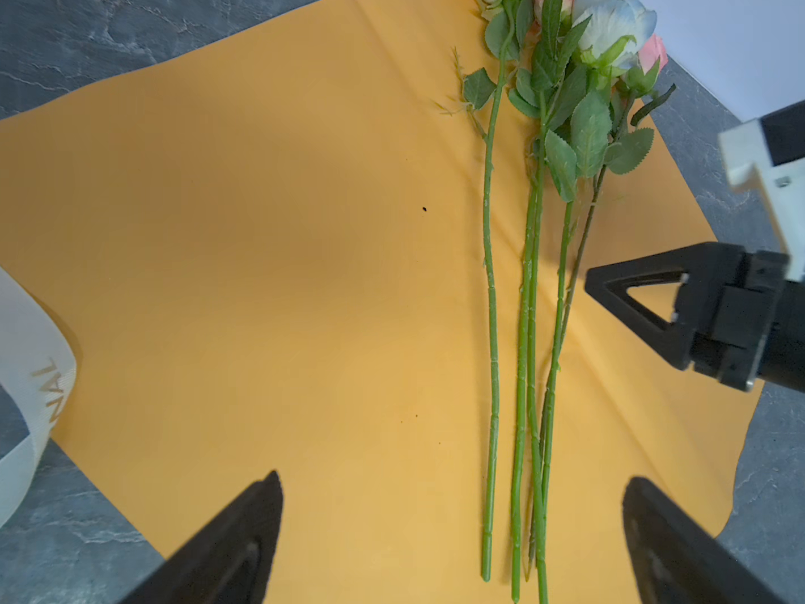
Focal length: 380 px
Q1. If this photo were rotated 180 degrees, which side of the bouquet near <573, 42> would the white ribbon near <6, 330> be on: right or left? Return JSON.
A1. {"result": "right"}

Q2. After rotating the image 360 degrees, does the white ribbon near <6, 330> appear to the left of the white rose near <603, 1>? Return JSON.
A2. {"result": "yes"}

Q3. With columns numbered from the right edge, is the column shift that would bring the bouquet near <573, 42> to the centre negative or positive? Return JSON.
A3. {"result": "positive"}

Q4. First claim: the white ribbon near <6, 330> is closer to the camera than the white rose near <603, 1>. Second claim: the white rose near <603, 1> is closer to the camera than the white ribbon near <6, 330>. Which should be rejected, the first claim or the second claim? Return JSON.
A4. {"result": "the second claim"}

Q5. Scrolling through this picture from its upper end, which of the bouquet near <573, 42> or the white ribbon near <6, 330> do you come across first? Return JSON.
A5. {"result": "the bouquet"}

